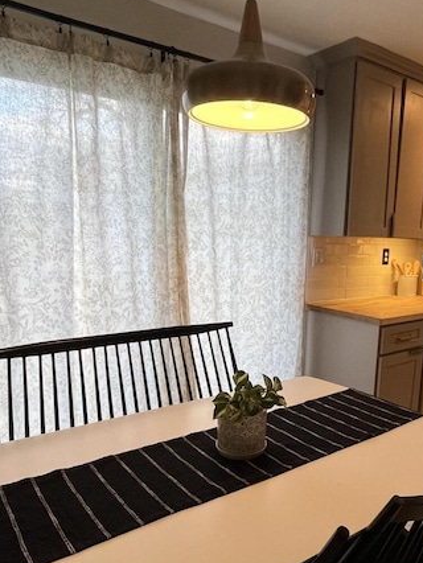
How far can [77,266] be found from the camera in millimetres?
2251

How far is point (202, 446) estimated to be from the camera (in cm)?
146

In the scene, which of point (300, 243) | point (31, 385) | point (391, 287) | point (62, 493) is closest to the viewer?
point (62, 493)

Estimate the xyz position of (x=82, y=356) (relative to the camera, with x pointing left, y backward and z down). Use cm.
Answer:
(54, -215, 33)

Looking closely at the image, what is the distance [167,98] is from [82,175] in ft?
1.88

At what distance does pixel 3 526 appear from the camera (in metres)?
1.07

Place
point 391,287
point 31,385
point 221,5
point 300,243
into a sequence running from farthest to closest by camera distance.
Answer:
point 391,287, point 300,243, point 221,5, point 31,385

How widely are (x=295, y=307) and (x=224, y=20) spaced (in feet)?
5.29

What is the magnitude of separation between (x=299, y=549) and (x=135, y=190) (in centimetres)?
180

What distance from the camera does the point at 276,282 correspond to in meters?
2.93

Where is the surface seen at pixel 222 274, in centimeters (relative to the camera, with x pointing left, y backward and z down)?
(-8, -272, -3)

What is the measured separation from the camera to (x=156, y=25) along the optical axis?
250 centimetres

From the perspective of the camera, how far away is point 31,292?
2143mm

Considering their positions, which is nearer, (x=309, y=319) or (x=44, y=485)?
(x=44, y=485)

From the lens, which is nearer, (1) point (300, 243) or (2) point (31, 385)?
(2) point (31, 385)

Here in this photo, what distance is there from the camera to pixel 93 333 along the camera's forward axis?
2285mm

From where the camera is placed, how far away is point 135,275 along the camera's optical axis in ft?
7.81

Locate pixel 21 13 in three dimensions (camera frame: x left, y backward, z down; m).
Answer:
(0.73, -2.17, -1.04)

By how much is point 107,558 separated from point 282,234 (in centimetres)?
223

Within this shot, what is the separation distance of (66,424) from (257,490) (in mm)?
1299

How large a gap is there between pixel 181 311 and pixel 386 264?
185 cm

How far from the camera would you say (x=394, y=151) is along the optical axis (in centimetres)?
307

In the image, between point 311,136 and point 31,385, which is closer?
point 31,385
